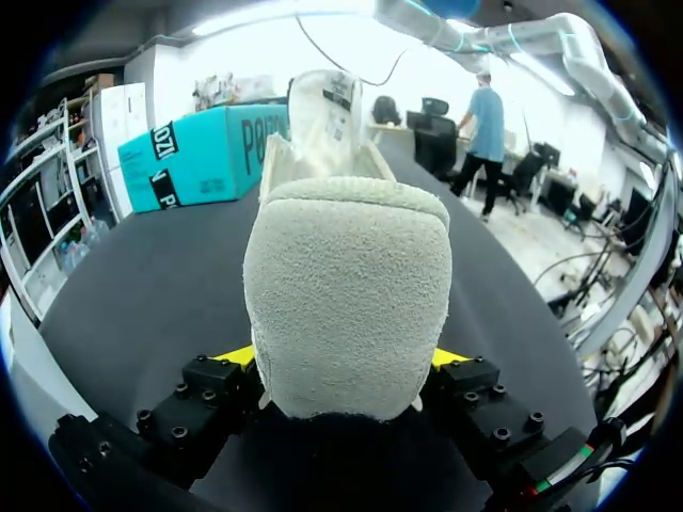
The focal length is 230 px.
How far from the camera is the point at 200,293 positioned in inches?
6.74

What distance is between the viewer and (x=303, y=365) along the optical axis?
0.06 metres

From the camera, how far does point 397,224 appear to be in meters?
0.06

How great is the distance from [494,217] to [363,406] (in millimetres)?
2851

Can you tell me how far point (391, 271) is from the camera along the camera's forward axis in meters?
0.06

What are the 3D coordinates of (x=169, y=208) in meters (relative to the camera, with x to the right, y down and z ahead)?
(-0.329, -0.102, 0.324)

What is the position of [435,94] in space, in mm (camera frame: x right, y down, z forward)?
(1286, -2339, 2290)

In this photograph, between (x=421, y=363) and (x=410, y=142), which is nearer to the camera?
(x=421, y=363)

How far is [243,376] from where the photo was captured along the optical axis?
7.4 cm

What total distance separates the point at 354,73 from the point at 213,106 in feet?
6.58

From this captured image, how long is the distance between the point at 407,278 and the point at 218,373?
0.227ft

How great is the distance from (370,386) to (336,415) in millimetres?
19

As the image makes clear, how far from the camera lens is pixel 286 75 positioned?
193.8cm

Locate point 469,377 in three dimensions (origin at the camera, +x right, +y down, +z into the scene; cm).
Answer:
(4.4, 4.0, 6.3)

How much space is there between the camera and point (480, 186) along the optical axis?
288.1 cm

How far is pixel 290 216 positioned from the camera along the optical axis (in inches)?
2.18

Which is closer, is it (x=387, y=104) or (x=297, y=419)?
(x=297, y=419)

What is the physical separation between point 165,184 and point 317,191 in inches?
16.15

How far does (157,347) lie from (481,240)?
36.8 cm

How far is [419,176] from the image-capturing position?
18.43 inches

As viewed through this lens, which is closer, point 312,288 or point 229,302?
point 312,288

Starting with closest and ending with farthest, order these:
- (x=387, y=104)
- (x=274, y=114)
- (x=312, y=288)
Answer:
(x=312, y=288) < (x=274, y=114) < (x=387, y=104)

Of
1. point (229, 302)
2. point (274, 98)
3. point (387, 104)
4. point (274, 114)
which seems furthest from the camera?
point (387, 104)
